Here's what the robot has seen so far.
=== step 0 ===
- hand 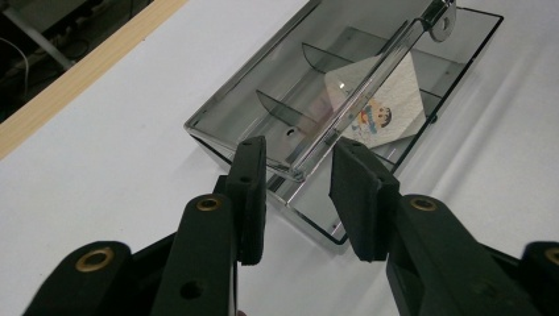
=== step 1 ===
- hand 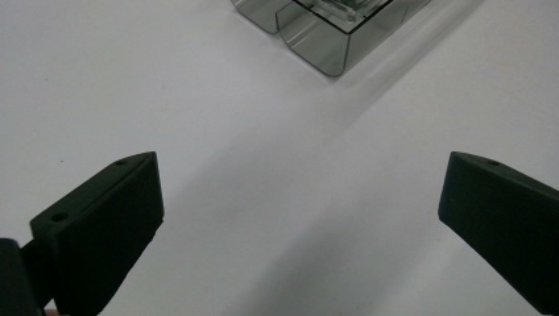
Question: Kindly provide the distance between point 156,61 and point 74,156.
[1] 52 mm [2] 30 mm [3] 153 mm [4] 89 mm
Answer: 4

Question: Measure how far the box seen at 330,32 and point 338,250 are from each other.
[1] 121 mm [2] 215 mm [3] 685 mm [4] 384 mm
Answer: 1

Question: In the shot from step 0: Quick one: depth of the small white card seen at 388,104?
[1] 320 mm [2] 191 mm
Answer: 2

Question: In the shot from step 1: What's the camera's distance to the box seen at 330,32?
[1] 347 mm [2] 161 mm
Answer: 2

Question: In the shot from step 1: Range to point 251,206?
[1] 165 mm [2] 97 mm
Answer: 1

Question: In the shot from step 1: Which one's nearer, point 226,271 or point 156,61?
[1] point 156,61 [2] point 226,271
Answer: 2

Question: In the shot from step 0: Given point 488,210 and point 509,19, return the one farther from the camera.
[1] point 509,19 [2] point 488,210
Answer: 1

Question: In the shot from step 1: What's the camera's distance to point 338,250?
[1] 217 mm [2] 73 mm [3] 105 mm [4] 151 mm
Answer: 4

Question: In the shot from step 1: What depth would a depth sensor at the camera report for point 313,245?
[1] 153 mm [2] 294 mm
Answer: 1

